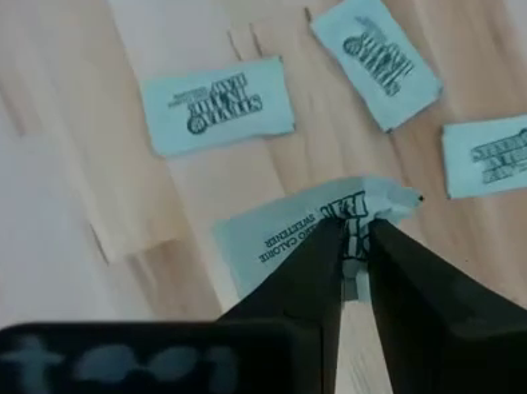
Q1. How wide is the light green packet located at (397, 84) where the fingers would close on it? Roughly is fine.
A1. Roughly 0.03 m.

Q2. Please, the length of the light green packet located at (397, 84)? Roughly is fine.
A2. around 0.06 m

